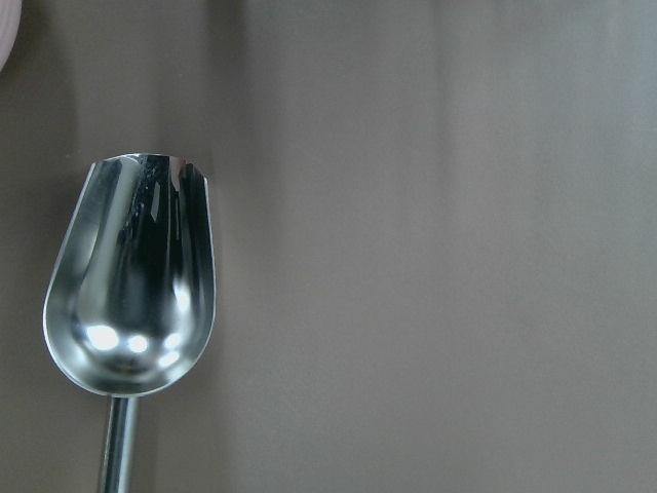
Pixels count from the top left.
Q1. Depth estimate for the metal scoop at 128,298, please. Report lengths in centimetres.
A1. 27.8 centimetres

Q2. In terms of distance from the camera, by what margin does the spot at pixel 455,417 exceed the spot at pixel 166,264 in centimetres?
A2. 5.5 centimetres

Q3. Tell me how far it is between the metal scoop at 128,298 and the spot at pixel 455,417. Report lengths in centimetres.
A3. 23.4 centimetres

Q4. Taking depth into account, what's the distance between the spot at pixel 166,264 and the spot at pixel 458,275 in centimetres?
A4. 19.2 centimetres

